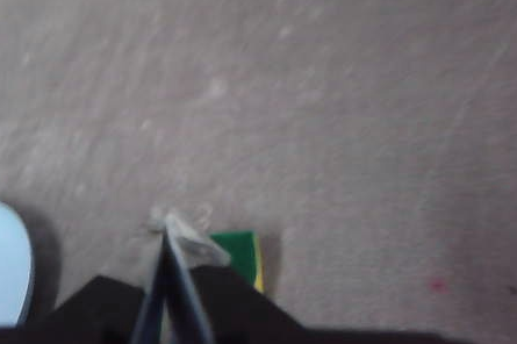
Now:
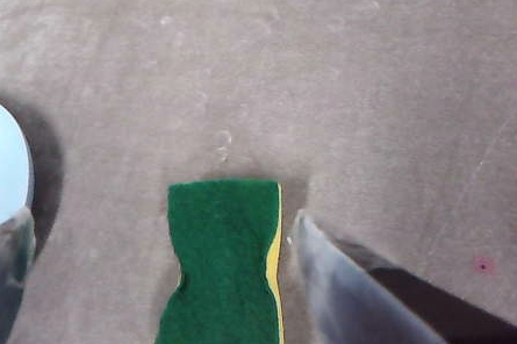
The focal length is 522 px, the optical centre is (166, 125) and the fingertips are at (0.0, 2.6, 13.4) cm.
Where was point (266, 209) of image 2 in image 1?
[246, 255]
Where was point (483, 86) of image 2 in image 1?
[410, 143]
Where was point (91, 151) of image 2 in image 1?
[86, 239]
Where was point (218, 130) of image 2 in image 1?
[199, 205]
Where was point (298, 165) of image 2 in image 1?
[269, 225]
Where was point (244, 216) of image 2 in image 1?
[227, 264]
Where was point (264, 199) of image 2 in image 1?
[243, 246]
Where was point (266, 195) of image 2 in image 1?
[244, 242]
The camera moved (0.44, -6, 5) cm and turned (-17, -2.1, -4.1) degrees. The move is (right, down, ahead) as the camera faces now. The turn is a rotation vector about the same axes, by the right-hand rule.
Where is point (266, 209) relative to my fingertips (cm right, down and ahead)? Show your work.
Same point in image 1: (246, 255)
Lens distortion: small
Without the rotation = (246, 255) rotated by (17, 2.1, 4.1) degrees = (259, 104)
Shift in y = 104 - 209 = -105 px
Pixels from centre = 104 - 125 = -21 px
Depth = (focal length · move down - pixels from centre · move ahead) / shift = (522 · (-6) - (-21) · 5) / (-105) = (-3132 - (-105)) / (-105) = -3027 / (-105) = 28.8 cm
Right of the camera = (x - centre x) · depth / focal length = (266 - 166) · 28.8 / 522 = 5.5 cm
Down from the camera = (y - centre y) · depth / focal length = (209 - 125) · 28.8 / 522 = 4.6 cm
From the fingertips = (right, down, depth) - fingertips = (5.5, 4.6, 28.8) - (0.0, 2.6, 13.4) = (5.5, 2.0, 15.4) cm
Would closing now pinch that exact spot? no
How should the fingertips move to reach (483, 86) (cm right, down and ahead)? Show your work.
Same point in image 1: (410, 143)
Lens distortion: small
Without the rotation = (410, 143) rotated by (17, 2.1, 4.1) degrees = (445, 3)
Shift in y = 3 - 86 = -83 px
Pixels from centre = 3 - 125 = -122 px
Depth = (focal length · move down - pixels from centre · move ahead) / shift = (522 · (-6) - (-122) · 5) / (-83) = (-3132 - (-610)) / (-83) = -2522 / (-83) = 30.4 cm
Right of the camera ≈ 18.3 cm
Down from the camera ≈ -2.2 cm
From the fingertips = (right, down, depth) - fingertips = (18.3, -2.2, 30.4) - (0.0, 2.6, 13.4) = (18.3, -4.8, 17.0) cm
Would closing now pinch that exact spot? no
